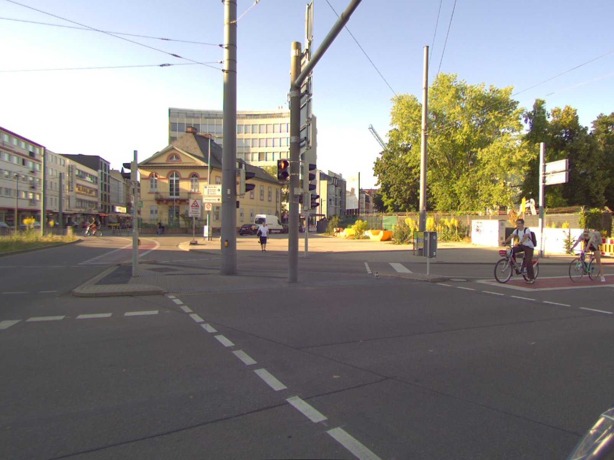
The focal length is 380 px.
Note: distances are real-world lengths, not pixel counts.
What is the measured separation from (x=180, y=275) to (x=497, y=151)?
140 feet

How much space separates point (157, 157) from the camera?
2053 inches

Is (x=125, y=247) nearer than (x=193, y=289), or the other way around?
(x=193, y=289)

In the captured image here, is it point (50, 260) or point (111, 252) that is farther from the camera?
point (111, 252)

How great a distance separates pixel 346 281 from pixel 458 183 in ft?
143

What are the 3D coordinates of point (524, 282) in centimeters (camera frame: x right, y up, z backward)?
(581, -136, -1021)

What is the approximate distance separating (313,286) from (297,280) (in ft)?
2.90

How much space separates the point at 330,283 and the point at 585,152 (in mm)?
58281

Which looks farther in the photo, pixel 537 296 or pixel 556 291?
pixel 556 291

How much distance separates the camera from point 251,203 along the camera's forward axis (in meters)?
64.2

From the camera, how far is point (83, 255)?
1688cm

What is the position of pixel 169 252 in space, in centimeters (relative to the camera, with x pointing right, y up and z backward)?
(-725, -116, -2007)

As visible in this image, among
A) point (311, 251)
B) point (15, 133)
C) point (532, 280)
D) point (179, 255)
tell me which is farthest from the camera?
point (15, 133)

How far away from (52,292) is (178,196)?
46.5 metres

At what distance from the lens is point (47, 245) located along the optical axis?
68.7ft

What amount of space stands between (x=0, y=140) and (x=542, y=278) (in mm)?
76488

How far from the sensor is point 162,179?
52.3 m

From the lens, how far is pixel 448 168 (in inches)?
2004

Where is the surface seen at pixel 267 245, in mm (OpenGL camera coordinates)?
(-2790, -1030, -27058)

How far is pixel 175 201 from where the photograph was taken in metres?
52.2

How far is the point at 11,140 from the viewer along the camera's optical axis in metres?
64.5

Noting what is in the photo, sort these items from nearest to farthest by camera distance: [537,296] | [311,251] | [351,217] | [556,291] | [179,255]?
[537,296], [556,291], [179,255], [311,251], [351,217]

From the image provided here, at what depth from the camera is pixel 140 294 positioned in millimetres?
7981
